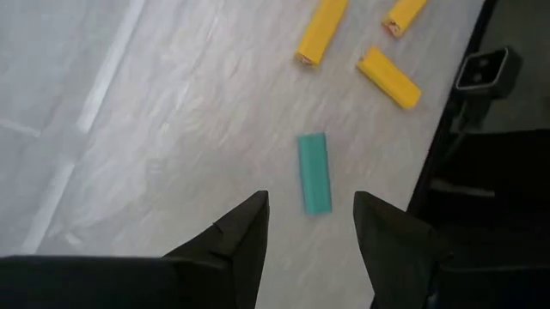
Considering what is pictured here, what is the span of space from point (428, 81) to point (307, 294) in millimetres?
266

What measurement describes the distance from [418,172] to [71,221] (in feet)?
1.105

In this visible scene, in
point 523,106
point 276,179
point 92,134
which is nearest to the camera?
point 92,134

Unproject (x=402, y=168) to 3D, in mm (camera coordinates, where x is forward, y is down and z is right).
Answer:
(305, 12, 138)

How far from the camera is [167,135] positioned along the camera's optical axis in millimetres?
235

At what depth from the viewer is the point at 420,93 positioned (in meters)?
0.289

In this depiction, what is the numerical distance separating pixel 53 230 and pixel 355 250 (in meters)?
0.270

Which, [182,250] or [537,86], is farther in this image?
[537,86]

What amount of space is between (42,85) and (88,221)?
109mm

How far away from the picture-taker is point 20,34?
0.203 m

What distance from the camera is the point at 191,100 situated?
0.786 ft

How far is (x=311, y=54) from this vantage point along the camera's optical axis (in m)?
0.253

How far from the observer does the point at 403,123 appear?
30.4 centimetres

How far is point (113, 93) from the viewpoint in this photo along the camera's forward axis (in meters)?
0.222

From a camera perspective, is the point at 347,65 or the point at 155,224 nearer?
the point at 155,224

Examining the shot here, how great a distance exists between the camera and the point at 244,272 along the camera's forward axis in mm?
72

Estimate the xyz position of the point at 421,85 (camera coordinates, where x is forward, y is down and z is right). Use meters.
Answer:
(0.310, -0.081, 0.161)
